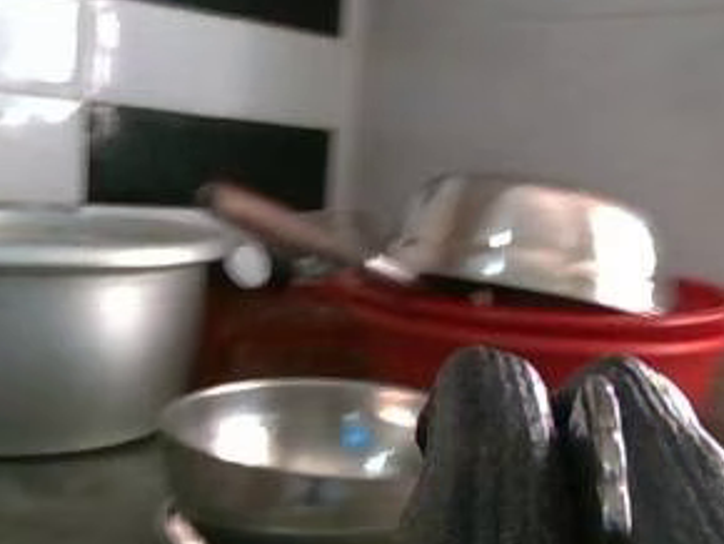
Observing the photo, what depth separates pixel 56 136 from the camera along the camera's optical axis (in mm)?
932

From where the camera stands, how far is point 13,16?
898 mm

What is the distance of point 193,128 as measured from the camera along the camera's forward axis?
100.7cm

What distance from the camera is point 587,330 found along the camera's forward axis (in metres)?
0.572

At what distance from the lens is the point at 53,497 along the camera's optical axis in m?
0.531

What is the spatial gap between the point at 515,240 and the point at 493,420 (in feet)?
1.824

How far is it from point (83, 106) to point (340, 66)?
0.936 feet

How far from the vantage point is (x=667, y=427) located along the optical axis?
7.6 cm

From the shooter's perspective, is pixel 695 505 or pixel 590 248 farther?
pixel 590 248

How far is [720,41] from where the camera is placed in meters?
0.789

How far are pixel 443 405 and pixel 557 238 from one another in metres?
0.552

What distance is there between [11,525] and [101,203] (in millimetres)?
513

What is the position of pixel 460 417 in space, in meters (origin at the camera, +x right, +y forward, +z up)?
(0.008, 0.082, -0.012)

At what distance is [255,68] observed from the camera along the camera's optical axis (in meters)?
1.039

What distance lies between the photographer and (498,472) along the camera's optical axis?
7.2 centimetres

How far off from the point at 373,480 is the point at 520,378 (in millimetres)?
298

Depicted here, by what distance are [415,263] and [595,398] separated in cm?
55.3

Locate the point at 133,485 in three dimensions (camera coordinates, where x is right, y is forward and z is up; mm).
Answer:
(-120, 555, -114)

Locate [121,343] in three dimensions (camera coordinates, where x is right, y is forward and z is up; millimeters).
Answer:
(-133, 587, -40)
